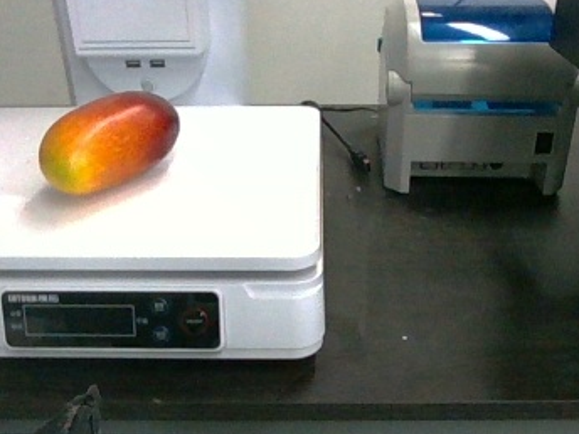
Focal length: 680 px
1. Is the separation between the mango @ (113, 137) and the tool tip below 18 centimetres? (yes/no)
no
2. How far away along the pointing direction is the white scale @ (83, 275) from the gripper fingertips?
Around 26.3 centimetres to go.
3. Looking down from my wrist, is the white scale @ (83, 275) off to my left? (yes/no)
yes
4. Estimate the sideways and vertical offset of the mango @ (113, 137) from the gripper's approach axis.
To line the gripper up with the mango @ (113, 137) in its own frame, it should move 13.9 centimetres to the left and 8.3 centimetres down.
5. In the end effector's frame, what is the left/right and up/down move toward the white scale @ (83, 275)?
It's 14.3 centimetres to the left and 13.8 centimetres down in the gripper's frame.
